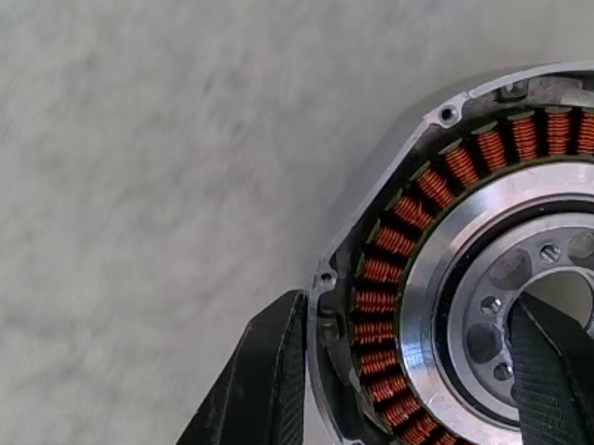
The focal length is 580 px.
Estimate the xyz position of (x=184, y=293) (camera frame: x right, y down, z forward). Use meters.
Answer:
(-0.023, 0.015, 0.123)

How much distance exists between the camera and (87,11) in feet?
0.368

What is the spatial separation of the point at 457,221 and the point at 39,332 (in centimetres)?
8.5

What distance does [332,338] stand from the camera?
11.1 cm

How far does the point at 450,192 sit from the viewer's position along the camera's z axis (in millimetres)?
105

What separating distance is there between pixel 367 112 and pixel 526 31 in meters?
0.040

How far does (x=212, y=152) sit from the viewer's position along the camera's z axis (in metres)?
0.119

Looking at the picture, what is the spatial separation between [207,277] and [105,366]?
28 mm

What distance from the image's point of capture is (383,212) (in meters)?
0.108

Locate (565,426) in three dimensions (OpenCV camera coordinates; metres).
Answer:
(0.034, 0.026, 0.070)

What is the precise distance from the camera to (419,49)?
12.1 centimetres

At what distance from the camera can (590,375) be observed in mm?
73

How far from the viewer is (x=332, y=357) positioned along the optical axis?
0.111 meters

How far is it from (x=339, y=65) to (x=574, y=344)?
71 millimetres

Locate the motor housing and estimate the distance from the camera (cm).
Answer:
(572, 152), 9.7 cm
